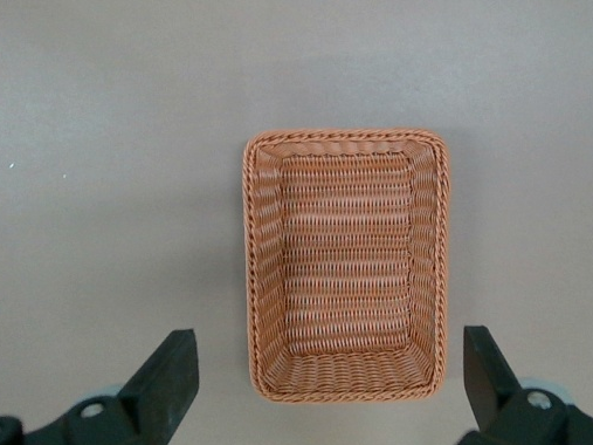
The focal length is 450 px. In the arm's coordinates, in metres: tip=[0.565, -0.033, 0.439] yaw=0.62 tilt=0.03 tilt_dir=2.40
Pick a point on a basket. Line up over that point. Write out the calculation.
Basket: pixel (346, 206)
Where the gripper would land: (351, 188)
Error right in the image ≈ -0.007 m
Error up in the image ≈ -0.025 m
Image right, in the arm's axes = (cos(yaw), sin(yaw)) = (cos(0.62), sin(0.62)) = (0.814, 0.581)
Image up, in the arm's axes = (-sin(yaw), cos(yaw)) = (-0.581, 0.814)
Move = error right × image right + error up × image up = -0.007 × (0.814, 0.581) + (-0.025) × (-0.581, 0.814) = (0.009, -0.024) m
Target = tip + move = (0.565, -0.033) + (0.009, -0.024) = (0.574, -0.057) m
Distance to move = √(0.009² + (-0.024)²) = 0.026 m
Lined up before moving (within 0.02 m)? 0.026 ≥ 0.02, so no
